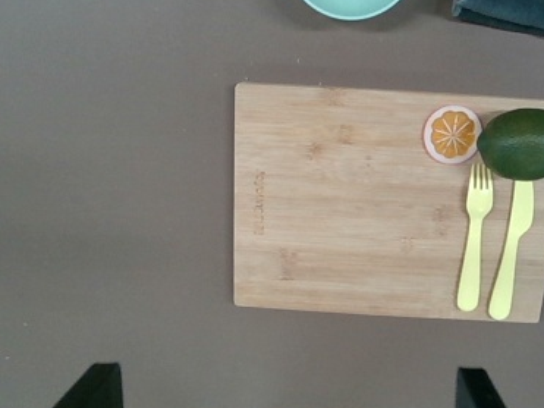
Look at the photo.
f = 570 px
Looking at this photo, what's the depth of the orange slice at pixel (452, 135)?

533 millimeters

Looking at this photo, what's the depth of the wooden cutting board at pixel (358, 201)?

570 millimeters

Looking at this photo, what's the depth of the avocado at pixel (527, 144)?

474 millimeters

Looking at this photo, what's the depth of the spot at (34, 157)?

618 millimeters

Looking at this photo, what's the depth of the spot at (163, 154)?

598 millimeters

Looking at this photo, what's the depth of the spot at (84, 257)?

646 millimeters

